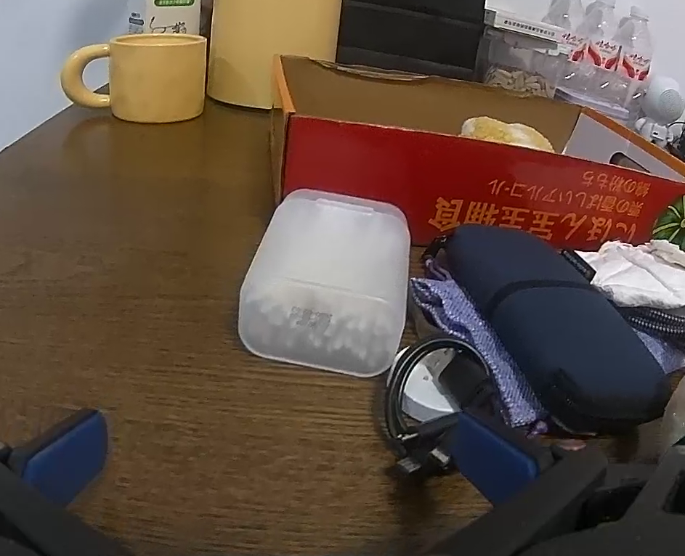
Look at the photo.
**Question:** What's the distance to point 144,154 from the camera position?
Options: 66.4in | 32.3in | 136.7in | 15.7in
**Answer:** 15.7in

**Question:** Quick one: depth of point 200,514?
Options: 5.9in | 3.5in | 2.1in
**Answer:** 5.9in

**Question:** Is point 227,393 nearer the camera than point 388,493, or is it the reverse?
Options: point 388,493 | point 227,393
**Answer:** point 388,493

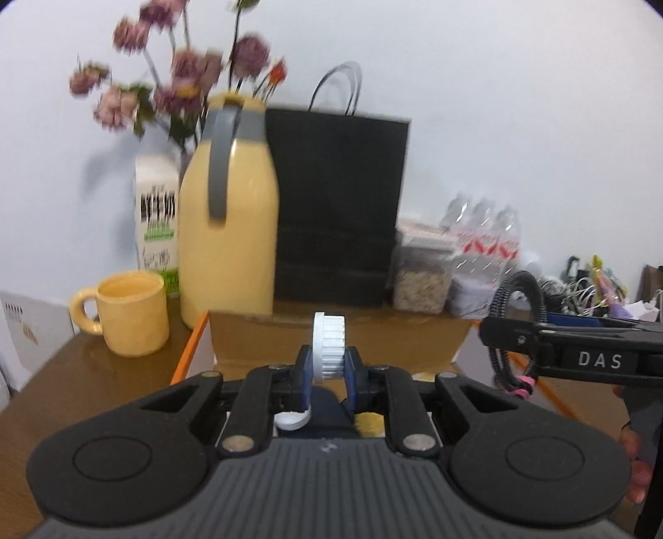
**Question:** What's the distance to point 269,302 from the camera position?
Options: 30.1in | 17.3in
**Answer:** 17.3in

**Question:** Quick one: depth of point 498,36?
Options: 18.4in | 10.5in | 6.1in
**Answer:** 18.4in

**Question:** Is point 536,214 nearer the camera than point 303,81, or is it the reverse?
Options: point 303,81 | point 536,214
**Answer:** point 303,81

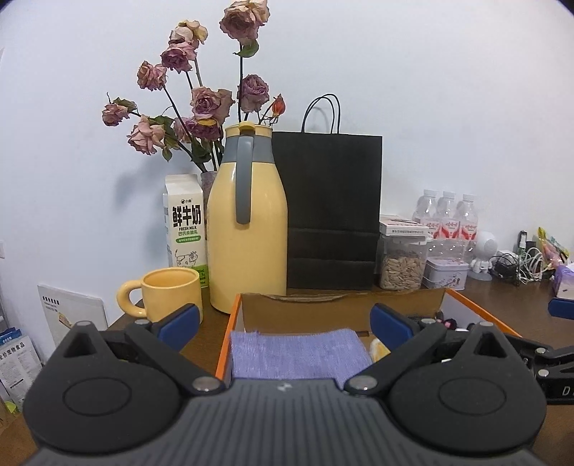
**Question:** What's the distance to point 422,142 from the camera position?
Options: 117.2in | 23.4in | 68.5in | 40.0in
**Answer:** 23.4in

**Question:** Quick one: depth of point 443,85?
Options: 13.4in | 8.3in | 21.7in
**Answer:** 21.7in

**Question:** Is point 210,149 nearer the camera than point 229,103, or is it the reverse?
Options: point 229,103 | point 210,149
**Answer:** point 229,103

